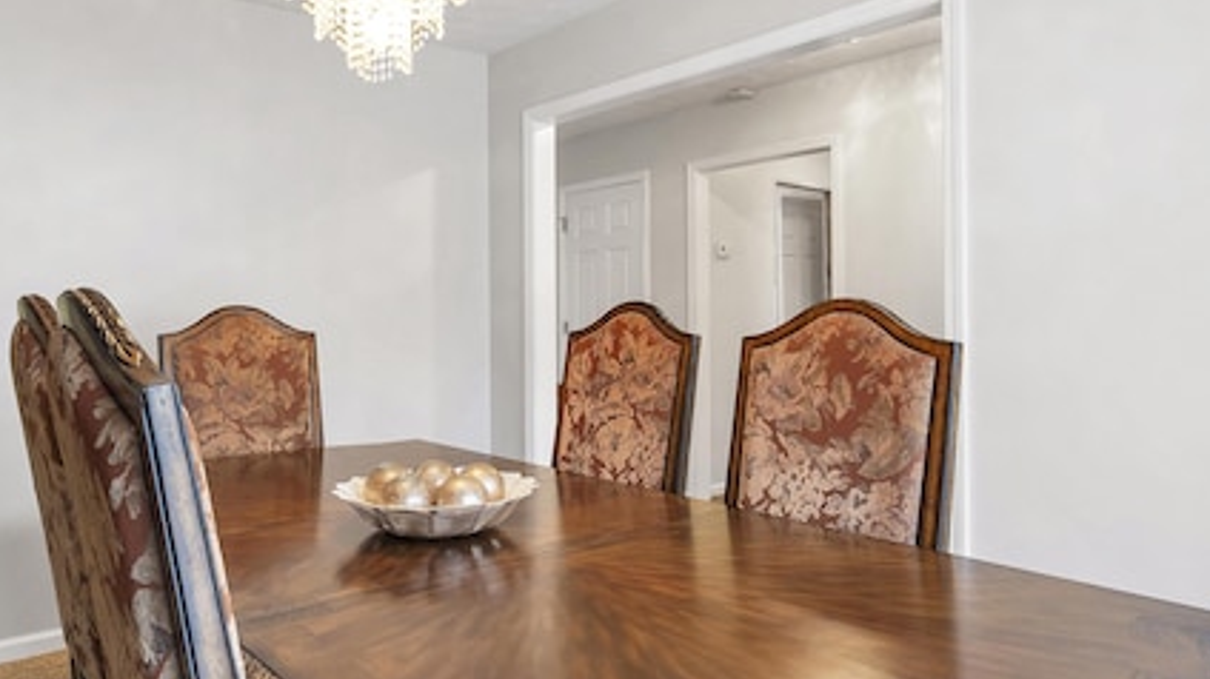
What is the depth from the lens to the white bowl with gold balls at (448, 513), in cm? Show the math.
Edge pixels: (338, 500), (536, 479)
Physical size parallel to the image plane: about 33.6 cm
Size in pixels = sqrt((536 - 338)^2 + (500 - 479)^2) = 199 px
Focal length: about 870 px
Distance = focal length * physical size / size in pixels = 870 * 33.6 / 199 = 146.9 cm
